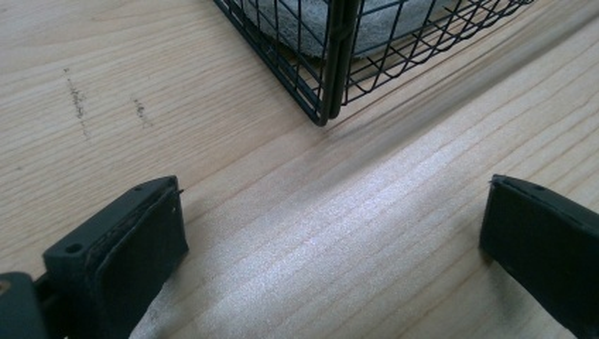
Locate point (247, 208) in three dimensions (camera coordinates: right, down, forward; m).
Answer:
(-0.018, 0.013, 0.104)

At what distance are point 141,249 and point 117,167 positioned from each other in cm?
5.9

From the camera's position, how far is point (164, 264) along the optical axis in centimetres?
7.6

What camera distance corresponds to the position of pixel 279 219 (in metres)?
0.103

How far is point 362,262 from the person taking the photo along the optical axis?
96 millimetres

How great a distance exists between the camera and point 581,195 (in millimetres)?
105

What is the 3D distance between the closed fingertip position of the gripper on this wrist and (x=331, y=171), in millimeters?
8

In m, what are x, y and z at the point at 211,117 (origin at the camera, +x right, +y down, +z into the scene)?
(-0.035, -0.020, 0.121)

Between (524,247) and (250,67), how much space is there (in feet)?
0.378

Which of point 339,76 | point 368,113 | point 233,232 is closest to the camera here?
point 339,76

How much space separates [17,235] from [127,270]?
0.231 feet

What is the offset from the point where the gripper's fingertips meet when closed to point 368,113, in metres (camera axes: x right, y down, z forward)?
(0.017, -0.030, 0.008)

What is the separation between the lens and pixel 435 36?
0.136 metres

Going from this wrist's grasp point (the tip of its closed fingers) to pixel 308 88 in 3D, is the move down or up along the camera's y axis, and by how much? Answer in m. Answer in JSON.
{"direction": "up", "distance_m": 0.039}

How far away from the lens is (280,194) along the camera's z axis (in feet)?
0.350

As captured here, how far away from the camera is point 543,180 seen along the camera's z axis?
108 mm

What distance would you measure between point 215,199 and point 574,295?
0.097m

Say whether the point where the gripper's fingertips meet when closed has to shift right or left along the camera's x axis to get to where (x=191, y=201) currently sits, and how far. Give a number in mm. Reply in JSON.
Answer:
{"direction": "left", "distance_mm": 47}

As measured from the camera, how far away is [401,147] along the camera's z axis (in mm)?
114

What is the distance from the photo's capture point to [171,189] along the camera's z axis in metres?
0.077

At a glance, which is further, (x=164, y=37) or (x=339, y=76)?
(x=164, y=37)

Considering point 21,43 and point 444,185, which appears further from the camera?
point 21,43

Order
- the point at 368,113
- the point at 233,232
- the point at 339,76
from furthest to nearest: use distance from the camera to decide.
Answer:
1. the point at 368,113
2. the point at 233,232
3. the point at 339,76

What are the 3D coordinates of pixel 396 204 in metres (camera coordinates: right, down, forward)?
(0.033, 0.012, 0.105)

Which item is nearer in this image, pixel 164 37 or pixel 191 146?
pixel 191 146

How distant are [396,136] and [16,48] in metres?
0.171

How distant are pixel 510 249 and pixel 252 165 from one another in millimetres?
82
